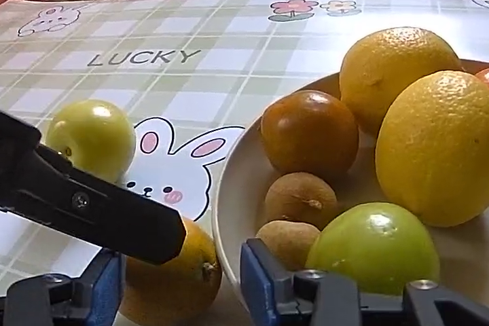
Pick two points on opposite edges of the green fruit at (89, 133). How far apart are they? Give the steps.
Real span ≈ 4.5 cm
Opposite edges: (52, 117), (134, 153)
Span in pixels = √((134 - 52)² + (153 - 117)²) = 90 px
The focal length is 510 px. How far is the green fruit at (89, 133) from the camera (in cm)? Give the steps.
Distance from the camera = focal length · real span / span in pixels = 510 · 4.5 / 90 = 25.5 cm
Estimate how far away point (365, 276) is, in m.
0.14
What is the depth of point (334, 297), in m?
0.09
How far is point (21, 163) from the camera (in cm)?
10.3
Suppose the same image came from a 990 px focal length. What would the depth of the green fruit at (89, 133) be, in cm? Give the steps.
Distance from the camera = focal length · real span / span in pixels = 990 · 4.5 / 90 = 49.5 cm
